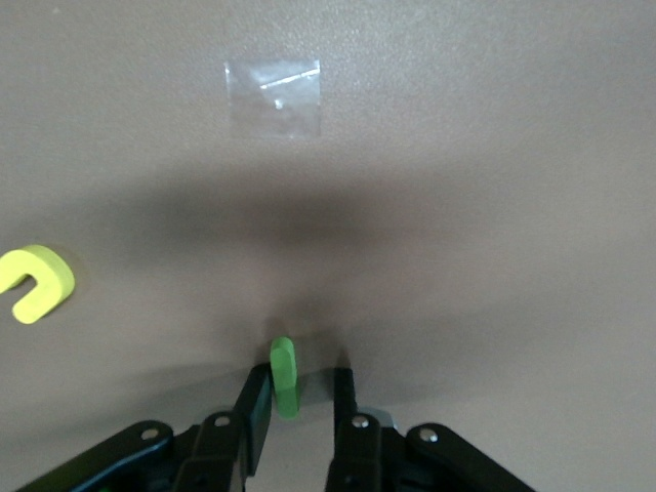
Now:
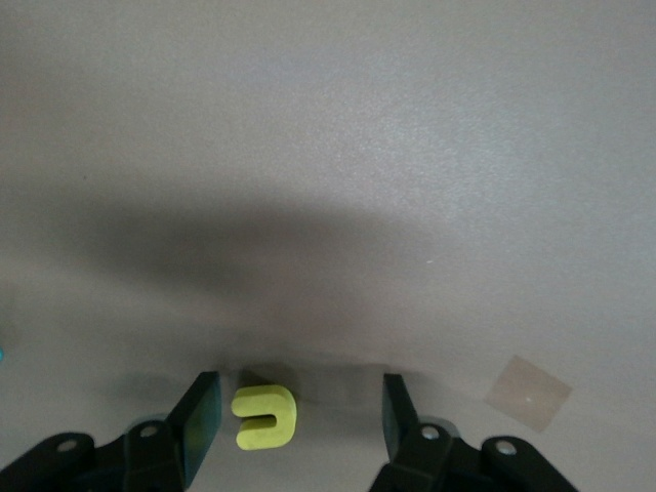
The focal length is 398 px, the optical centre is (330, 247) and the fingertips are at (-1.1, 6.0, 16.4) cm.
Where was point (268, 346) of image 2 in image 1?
out of view
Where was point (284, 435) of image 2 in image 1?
[48, 298]
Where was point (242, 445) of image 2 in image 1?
[21, 316]
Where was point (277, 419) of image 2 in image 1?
[37, 280]
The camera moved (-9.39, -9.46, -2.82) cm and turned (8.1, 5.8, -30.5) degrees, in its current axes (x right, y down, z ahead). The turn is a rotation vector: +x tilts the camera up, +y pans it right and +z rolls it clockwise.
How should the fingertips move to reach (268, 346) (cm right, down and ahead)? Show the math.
Match in image 1: out of view, so can't triangulate
Estimated depth ~ 16.1 cm
Right of the camera = (x - centre x) * depth / focal length = (268 - 330) * 16.1 / 398 = -2.5 cm
Down from the camera = (y - centre y) * depth / focal length = (346 - 247) * 16.1 / 398 = 4.0 cm
Offset = (right, down, depth) - fingertips = (-2.5, 4.0, 16.1) - (-1.1, 6.0, 16.4) = (-1.4, -2.0, -0.3) cm
Between the fingers? no
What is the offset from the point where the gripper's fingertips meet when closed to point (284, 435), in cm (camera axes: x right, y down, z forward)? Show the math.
Match in image 1: (48, 298)
Lens distortion: small
Corrected for the turn = (48, 298) rotated by (-8.1, -5.8, 30.5) degrees = (-17, 184)
Shift in x = -17 - 284 = -301 px
Pixels from centre = -17 - 330 = -347 px
Depth = (focal length * move right - pixels from centre * move ahead) / shift = (398 * (-9.39) - (-347) * (-2.82)) / (-301) = (-3737.22 - 978.54) / (-301) = -4715.76 / (-301) = 15.7 cm
Right of the camera = (x - centre x) * depth / focal length = (284 - 330) * 15.7 / 398 = -1.8 cm
Down from the camera = (y - centre y) * depth / focal length = (435 - 247) * 15.7 / 398 = 7.4 cm
Offset = (right, down, depth) - fingertips = (-1.8, 7.4, 15.7) - (-1.1, 6.0, 16.4) = (-0.7, 1.4, -0.7) cm
Between the fingers? maybe
